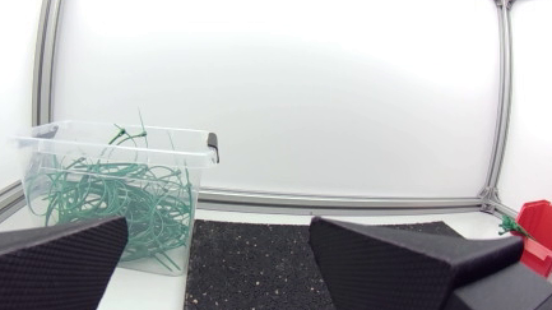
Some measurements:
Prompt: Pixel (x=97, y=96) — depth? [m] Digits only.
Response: 0.53

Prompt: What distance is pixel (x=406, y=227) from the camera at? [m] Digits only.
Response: 0.60

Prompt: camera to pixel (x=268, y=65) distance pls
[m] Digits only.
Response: 0.60

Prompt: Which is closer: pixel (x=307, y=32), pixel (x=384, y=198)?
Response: pixel (x=307, y=32)

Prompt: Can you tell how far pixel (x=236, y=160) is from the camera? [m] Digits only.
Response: 0.63

